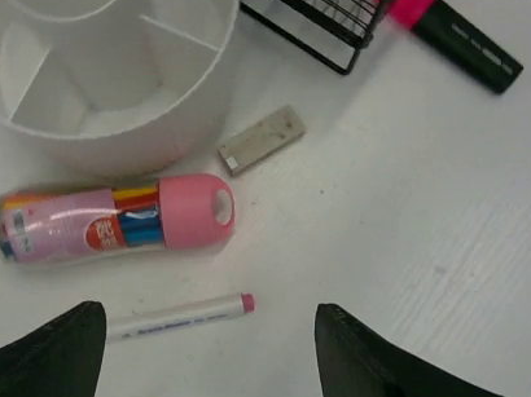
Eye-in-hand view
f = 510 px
With respect to the gripper, is the eraser at (281, 128) located on the left or on the right?
right
Sighting down the gripper, is the black-and-pink highlighter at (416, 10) within 50 millimeters of that line? Answer yes or no.
no
Determine if the end effector, advanced 70 millimeters along its pointing direction, would still be short of the eraser at (281, 128). Answer yes or no.
yes
The black-and-pink highlighter — how far ahead of the fingertips along the approach axis?
242 millimeters
